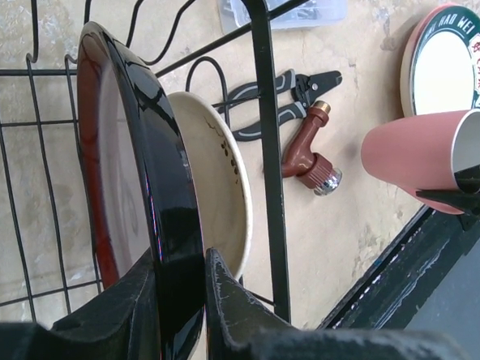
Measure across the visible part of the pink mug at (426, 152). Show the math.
True span ≈ 8.6 cm
Opposite edges: (406, 191), (448, 112)
Span in pixels = √((448 − 406)² + (191 − 112)²) = 89 px
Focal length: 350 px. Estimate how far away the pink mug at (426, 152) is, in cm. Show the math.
Distance from the camera = focal length × true span ÷ span in pixels = 350 × 8.6 ÷ 89 = 33.8 cm
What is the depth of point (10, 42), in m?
0.266
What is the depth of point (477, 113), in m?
0.325
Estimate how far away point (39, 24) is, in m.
0.274
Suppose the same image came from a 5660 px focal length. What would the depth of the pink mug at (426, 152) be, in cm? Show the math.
Distance from the camera = focal length × true span ÷ span in pixels = 5660 × 8.6 ÷ 89 = 546.9 cm
